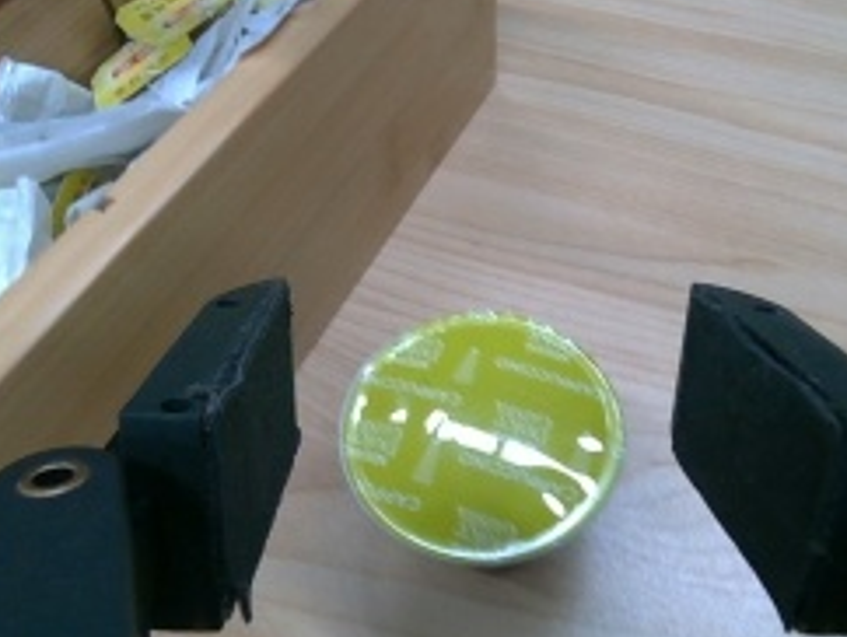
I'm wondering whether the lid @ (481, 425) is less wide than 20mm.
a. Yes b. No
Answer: b.
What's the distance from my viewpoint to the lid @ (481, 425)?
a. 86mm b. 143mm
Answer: b.
